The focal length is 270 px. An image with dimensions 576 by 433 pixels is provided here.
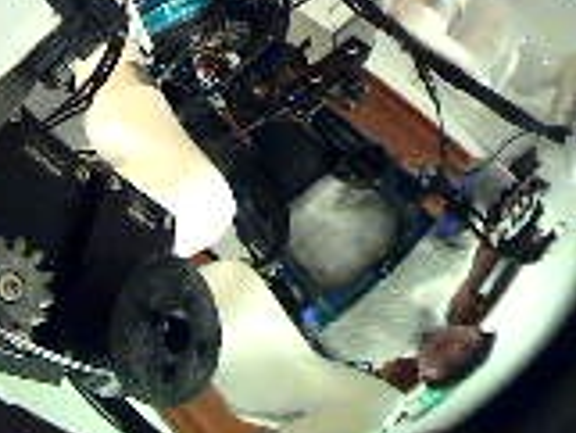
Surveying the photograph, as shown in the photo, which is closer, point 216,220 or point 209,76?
point 216,220

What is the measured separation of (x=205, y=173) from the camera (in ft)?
0.727

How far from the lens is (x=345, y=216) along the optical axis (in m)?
0.773

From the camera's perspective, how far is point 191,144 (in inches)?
9.15

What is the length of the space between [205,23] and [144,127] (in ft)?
0.987

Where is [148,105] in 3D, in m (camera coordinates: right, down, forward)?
(-0.127, -0.091, 0.223)

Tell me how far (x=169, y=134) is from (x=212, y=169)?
49mm

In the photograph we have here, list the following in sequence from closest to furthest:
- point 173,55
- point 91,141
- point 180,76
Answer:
point 91,141, point 173,55, point 180,76

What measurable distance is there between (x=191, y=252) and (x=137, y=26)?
0.321 m

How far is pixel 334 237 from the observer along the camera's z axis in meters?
0.777

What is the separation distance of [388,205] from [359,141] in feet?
0.646

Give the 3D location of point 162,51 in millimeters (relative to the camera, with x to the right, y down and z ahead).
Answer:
(-209, -260, 377)

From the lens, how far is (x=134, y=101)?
0.708 ft

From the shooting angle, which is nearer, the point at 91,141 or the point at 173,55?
the point at 91,141

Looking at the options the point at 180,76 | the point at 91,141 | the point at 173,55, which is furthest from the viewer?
the point at 180,76

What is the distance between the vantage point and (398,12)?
12.69 inches

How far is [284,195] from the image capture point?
0.773 m

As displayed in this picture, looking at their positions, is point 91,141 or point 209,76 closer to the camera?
point 91,141

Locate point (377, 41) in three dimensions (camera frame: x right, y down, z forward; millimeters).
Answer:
(589, -898, 1427)

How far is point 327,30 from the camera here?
3.441 feet

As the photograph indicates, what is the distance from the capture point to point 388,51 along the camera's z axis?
1.468 metres

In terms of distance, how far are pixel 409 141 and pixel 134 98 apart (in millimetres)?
1553

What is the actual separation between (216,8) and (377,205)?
2.027 feet
